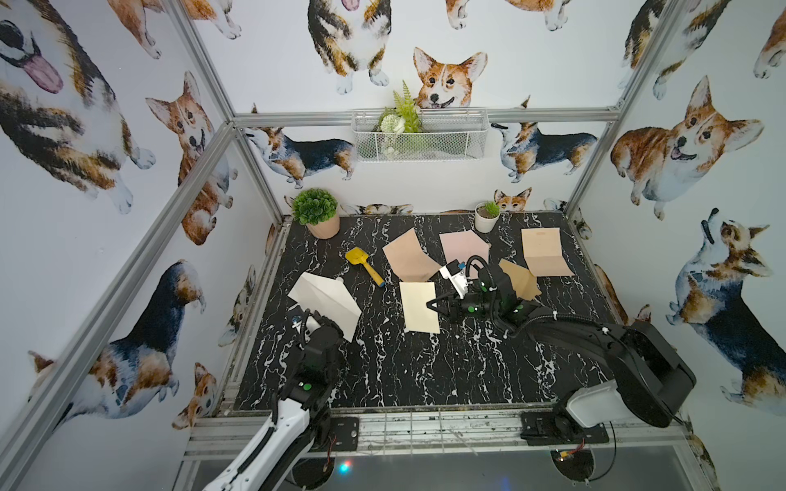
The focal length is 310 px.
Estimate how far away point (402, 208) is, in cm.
126.6
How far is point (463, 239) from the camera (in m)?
1.167
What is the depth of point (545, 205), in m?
1.271
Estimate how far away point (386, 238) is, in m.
1.169
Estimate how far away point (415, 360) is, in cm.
87.3
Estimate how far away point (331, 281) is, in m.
0.944
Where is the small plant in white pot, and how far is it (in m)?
(487, 213), 1.131 m
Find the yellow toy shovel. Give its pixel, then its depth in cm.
(357, 255), 108.9 cm
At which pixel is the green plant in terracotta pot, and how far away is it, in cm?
(315, 209), 103.6 cm
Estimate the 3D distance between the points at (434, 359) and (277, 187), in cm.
84.1
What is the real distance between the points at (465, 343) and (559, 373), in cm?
26.6
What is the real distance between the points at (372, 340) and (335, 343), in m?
0.291
